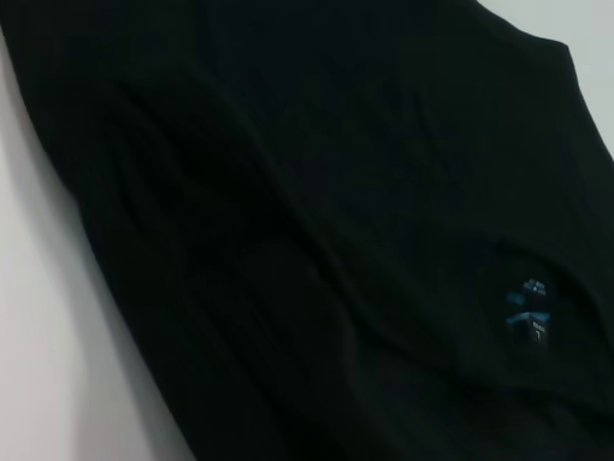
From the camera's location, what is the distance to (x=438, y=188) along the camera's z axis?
0.376 metres

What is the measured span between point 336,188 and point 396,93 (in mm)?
112

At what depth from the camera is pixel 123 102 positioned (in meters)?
0.250

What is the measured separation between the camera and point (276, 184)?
263mm

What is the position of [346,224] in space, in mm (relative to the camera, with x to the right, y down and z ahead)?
(16, -2, 302)

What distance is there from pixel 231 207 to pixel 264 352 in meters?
0.054

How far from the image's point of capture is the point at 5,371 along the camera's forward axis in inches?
7.23

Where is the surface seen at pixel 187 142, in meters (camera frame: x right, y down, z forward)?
(-0.042, -0.031, 0.257)

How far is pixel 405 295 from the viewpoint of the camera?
0.977 ft

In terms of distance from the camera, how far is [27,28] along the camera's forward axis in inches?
9.65

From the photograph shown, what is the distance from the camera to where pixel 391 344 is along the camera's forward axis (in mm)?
281

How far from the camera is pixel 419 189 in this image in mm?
364

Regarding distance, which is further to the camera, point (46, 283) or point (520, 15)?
point (520, 15)

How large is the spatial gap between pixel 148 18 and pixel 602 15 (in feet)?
2.373

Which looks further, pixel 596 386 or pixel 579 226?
pixel 579 226

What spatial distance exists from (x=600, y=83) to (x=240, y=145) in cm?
54.6

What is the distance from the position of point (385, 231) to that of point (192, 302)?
0.122 m

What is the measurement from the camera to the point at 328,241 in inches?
10.98

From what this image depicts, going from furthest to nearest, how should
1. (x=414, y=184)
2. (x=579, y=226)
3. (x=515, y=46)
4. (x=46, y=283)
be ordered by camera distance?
(x=515, y=46) > (x=579, y=226) > (x=414, y=184) > (x=46, y=283)

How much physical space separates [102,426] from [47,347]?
0.025 m

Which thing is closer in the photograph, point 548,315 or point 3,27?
point 3,27

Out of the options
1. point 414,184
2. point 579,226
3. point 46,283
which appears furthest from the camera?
point 579,226

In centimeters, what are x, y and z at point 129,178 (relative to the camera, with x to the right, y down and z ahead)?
(-5.8, -1.7, 23.9)
